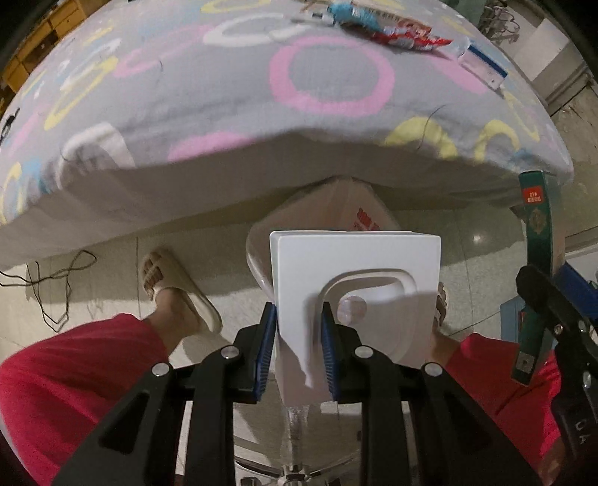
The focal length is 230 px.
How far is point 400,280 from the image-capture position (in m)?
0.118

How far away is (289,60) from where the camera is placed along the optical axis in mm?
127

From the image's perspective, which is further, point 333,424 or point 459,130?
point 333,424

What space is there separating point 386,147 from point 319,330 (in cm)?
13.3

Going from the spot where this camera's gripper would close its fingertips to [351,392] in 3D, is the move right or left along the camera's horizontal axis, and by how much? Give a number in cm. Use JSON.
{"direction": "right", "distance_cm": 1.8}

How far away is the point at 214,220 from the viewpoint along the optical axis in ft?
1.733

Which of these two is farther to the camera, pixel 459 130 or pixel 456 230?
pixel 456 230

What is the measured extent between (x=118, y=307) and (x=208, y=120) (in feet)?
2.063

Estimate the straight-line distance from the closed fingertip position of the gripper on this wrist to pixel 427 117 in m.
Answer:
0.179

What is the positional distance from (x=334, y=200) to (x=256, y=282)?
0.895 ft

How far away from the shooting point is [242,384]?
66mm

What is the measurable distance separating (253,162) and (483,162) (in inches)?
8.88

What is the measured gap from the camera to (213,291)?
527 millimetres

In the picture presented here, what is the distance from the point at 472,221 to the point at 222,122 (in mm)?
835

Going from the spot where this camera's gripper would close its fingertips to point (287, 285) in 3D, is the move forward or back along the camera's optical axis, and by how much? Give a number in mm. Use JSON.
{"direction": "back", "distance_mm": 29}

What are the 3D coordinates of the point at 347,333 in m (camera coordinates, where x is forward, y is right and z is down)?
(0.093, 0.022, 0.035)

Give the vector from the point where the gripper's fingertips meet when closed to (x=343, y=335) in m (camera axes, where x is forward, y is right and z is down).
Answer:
(-0.038, 0.020, 0.001)

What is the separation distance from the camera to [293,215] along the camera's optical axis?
1.219ft

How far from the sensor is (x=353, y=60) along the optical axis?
0.133m

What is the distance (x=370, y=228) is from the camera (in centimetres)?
41.4

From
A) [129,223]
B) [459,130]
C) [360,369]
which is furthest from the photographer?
[129,223]

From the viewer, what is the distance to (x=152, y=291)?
433mm

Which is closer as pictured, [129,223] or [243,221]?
[129,223]

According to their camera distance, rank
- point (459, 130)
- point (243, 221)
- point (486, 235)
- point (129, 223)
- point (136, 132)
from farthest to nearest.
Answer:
point (486, 235) → point (243, 221) → point (129, 223) → point (459, 130) → point (136, 132)

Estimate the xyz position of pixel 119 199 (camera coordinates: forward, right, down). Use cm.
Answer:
(17.3, -17.7, -5.2)

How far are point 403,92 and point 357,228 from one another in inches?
12.96

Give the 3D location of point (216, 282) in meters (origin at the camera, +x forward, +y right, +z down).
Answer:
(0.532, -0.196, 0.074)
